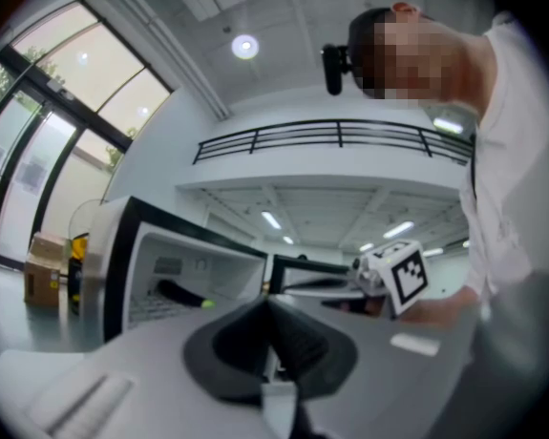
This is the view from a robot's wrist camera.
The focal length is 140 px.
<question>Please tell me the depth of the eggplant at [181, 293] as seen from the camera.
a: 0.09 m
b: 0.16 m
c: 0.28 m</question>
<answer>c</answer>
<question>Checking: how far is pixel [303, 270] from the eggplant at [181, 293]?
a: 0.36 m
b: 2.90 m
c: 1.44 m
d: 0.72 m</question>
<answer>a</answer>
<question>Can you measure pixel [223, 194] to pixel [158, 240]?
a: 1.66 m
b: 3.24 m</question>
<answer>b</answer>
